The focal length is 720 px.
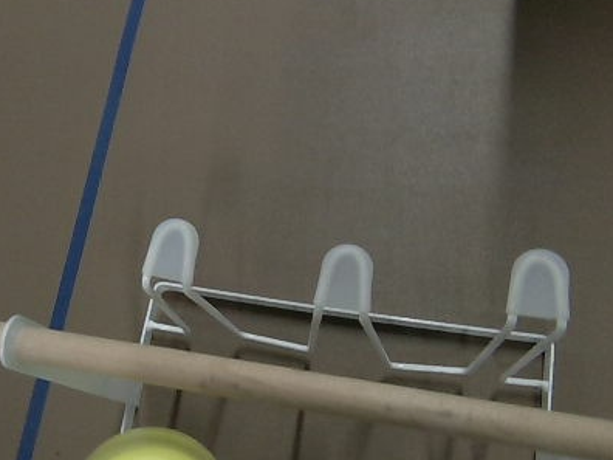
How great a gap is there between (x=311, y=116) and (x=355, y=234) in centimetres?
8.4

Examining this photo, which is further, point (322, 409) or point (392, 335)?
point (392, 335)

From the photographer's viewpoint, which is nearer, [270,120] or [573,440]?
[573,440]

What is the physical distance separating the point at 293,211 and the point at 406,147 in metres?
0.080

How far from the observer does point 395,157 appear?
45.4cm

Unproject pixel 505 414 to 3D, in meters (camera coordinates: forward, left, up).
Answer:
(0.230, -0.063, -0.058)

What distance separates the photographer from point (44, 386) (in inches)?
16.52

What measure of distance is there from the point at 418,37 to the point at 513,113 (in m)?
0.078

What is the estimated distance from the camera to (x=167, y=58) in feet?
1.605

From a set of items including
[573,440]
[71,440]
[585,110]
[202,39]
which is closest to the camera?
[573,440]

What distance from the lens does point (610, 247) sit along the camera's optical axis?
426 mm

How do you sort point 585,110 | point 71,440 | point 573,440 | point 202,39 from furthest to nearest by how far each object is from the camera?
point 202,39 → point 585,110 → point 71,440 → point 573,440

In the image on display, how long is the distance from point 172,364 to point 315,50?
29.4cm

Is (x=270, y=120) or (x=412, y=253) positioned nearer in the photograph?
(x=412, y=253)

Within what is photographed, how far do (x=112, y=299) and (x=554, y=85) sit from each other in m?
0.302

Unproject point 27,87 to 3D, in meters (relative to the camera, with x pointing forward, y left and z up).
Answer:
(0.490, 0.194, 0.099)

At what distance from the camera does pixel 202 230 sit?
1.466 feet

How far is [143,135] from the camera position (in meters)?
0.471

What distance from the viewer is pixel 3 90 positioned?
1.609 feet

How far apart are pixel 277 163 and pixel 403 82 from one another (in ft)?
0.310

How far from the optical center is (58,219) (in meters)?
0.456

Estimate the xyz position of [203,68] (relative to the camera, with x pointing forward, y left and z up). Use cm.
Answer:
(48.4, 6.9, 10.8)

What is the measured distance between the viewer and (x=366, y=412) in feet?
0.768
